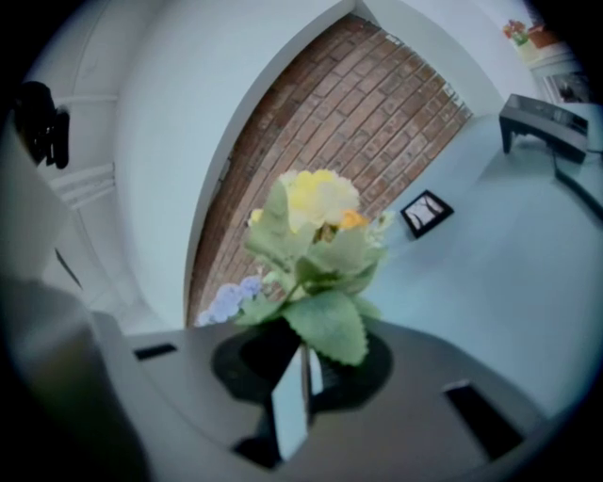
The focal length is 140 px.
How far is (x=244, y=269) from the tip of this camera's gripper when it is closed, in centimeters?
86.4

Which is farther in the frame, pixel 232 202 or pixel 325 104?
pixel 232 202

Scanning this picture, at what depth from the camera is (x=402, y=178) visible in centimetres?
47.3

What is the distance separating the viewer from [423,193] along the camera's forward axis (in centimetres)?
35.2

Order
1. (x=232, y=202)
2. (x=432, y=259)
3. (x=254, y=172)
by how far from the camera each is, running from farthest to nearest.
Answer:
1. (x=232, y=202)
2. (x=254, y=172)
3. (x=432, y=259)

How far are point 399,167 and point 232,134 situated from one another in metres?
0.662

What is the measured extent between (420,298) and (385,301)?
0.078m

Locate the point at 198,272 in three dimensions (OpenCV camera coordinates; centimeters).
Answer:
(-92.4, 32.4, 101.8)

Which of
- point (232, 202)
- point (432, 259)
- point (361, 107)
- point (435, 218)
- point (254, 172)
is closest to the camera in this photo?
point (432, 259)

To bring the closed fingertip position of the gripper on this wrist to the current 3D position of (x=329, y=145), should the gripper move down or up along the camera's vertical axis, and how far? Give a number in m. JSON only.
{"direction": "up", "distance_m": 0.397}

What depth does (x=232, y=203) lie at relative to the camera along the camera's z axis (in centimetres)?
67.4

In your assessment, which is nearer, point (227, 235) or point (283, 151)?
point (283, 151)

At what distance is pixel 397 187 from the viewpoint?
0.494 metres

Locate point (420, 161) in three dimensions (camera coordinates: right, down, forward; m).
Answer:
(0.451, -0.290, 0.427)

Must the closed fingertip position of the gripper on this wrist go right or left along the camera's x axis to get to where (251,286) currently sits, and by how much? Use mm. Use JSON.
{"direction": "left", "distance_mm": 106}

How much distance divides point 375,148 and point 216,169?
0.659m

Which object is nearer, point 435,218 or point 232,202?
point 435,218

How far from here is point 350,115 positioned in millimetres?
419

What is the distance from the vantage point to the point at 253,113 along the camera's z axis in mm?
470

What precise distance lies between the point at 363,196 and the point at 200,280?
1411mm

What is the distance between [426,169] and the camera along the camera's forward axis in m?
0.421

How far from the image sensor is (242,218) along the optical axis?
69.9 centimetres

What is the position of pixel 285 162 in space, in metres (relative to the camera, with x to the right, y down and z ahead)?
(-0.087, -0.302, 0.544)

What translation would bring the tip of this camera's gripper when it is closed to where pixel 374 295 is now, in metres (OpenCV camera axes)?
(0.172, 0.093, 0.200)

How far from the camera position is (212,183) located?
22.15 inches

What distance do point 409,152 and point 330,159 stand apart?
31.6 cm

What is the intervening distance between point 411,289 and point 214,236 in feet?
3.195
